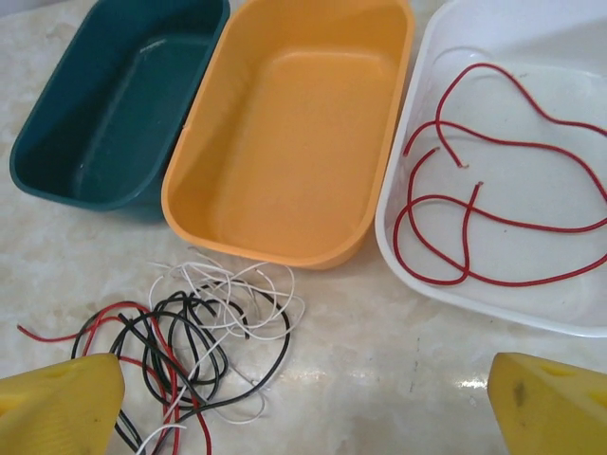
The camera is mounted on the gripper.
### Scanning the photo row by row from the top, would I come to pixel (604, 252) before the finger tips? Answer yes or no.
yes

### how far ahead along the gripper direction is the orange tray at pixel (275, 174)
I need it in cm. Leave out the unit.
25.8

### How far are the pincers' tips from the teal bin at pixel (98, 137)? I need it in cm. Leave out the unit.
40.6

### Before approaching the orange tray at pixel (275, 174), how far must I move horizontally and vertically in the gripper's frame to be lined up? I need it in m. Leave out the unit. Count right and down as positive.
-0.025, 0.029

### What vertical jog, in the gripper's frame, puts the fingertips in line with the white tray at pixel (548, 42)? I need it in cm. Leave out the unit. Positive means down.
-8.1

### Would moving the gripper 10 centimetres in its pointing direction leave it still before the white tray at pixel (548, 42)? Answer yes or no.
yes

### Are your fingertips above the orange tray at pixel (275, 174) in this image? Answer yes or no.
no

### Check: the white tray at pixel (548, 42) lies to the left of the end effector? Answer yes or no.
no

